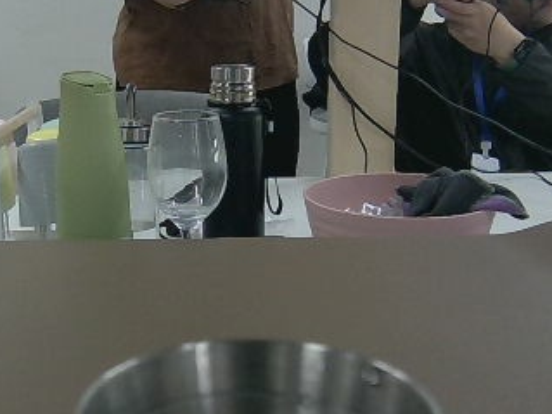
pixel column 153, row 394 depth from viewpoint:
0.205 metres.
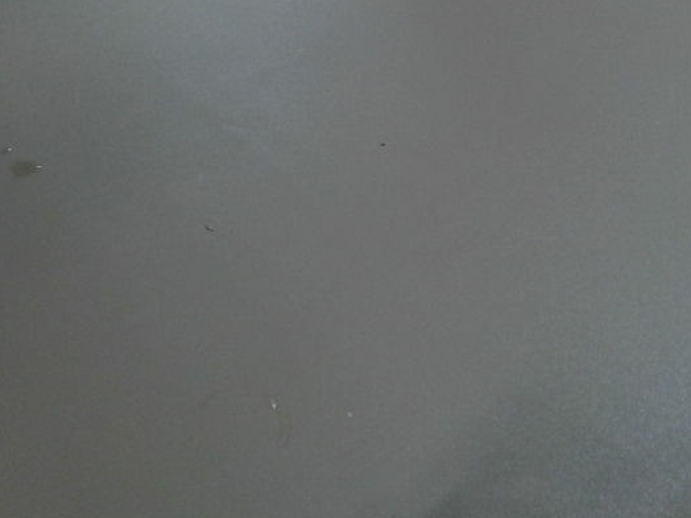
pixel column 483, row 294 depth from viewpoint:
0.237 metres.
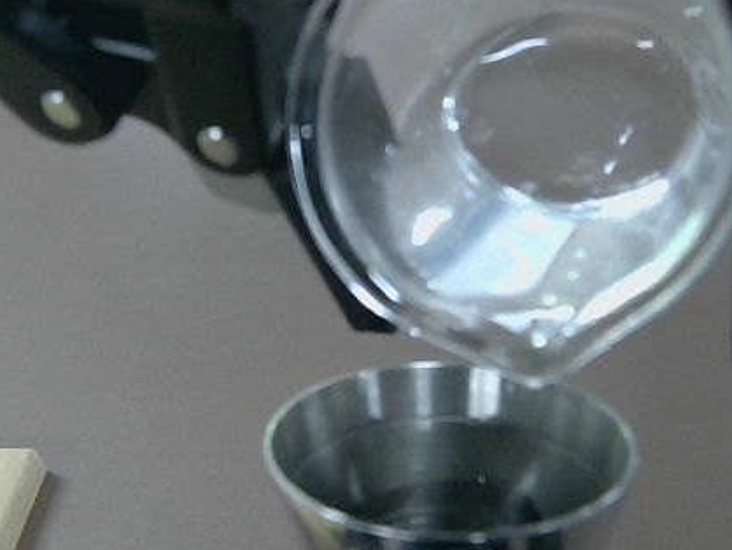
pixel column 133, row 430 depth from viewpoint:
0.377 metres.
